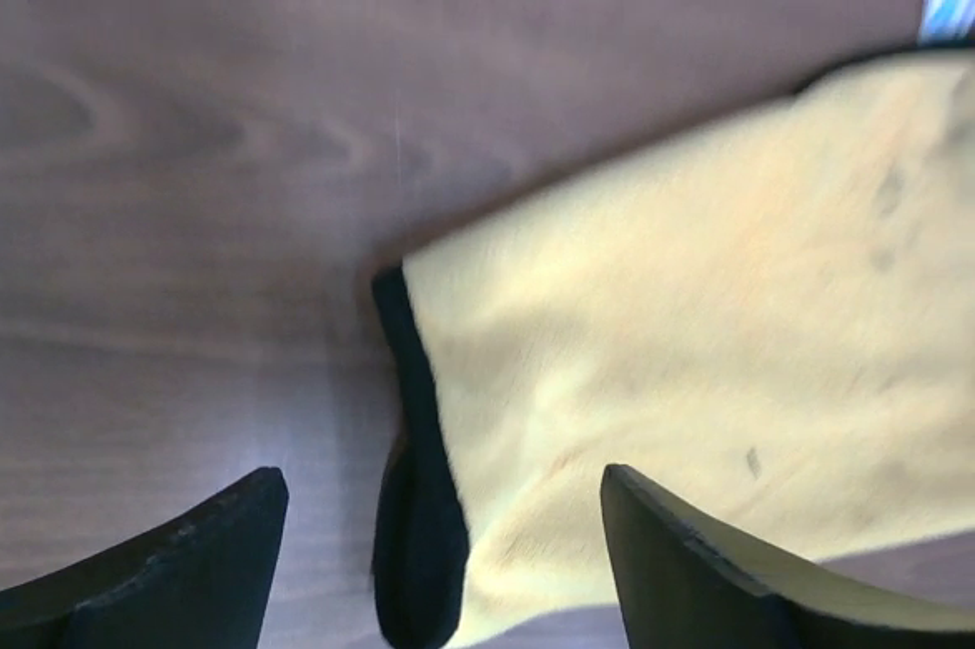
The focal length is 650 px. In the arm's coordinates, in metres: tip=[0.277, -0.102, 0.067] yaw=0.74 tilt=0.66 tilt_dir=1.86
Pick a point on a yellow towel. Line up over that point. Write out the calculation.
Yellow towel: pixel (732, 312)
Going straight down, the gripper lands at: (380, 402)
Gap right in the picture ~ 0.134 m
Gap up in the picture ~ 0.020 m
Picture right, in the arm's axes = (cos(yaw), sin(yaw)) = (cos(0.74), sin(0.74)) = (0.738, 0.674)
Picture up, in the arm's axes = (-sin(yaw), cos(yaw)) = (-0.674, 0.738)
Move = gap right * picture right + gap up * picture up = 0.134 * (0.738, 0.674) + 0.020 * (-0.674, 0.738) = (0.085, 0.105) m
Goal = tip + move = (0.277, -0.102) + (0.085, 0.105) = (0.362, 0.003) m
Distance to move = sqrt(0.085**2 + 0.105**2) = 0.135 m
Lined up before moving (within 0.02 m)? 0.135 >= 0.02, so no
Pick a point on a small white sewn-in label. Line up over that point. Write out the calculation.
Small white sewn-in label: pixel (939, 29)
Going straight down, the gripper lands at: (380, 402)
Gap right in the picture ~ 0.208 m
Gap up in the picture ~ 0.118 m
Picture right, in the arm's axes = (cos(yaw), sin(yaw)) = (cos(0.74), sin(0.74)) = (0.738, 0.674)
Picture up, in the arm's axes = (-sin(yaw), cos(yaw)) = (-0.674, 0.738)
Move = gap right * picture right + gap up * picture up = 0.208 * (0.738, 0.674) + 0.118 * (-0.674, 0.738) = (0.074, 0.227) m
Goal = tip + move = (0.277, -0.102) + (0.074, 0.227) = (0.351, 0.125) m
Distance to move = sqrt(0.074**2 + 0.227**2) = 0.239 m
Lined up before moving (within 0.02 m)? 0.239 >= 0.02, so no
